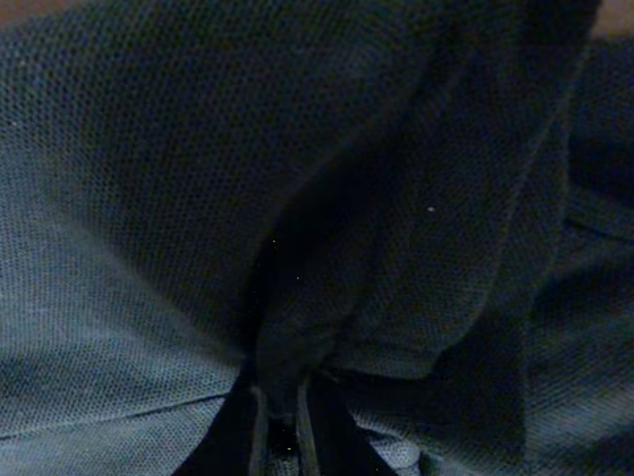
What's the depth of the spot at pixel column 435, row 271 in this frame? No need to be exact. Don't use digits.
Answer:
Eight centimetres
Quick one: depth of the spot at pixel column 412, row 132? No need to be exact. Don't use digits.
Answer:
Seven centimetres
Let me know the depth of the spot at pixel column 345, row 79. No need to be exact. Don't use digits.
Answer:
Six centimetres
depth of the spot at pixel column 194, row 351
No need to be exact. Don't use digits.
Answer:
Nine centimetres
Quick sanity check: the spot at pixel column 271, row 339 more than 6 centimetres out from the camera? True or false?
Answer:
True
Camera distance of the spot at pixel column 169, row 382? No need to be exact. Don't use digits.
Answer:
Nine centimetres
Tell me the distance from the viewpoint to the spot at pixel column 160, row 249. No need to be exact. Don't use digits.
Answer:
Seven centimetres
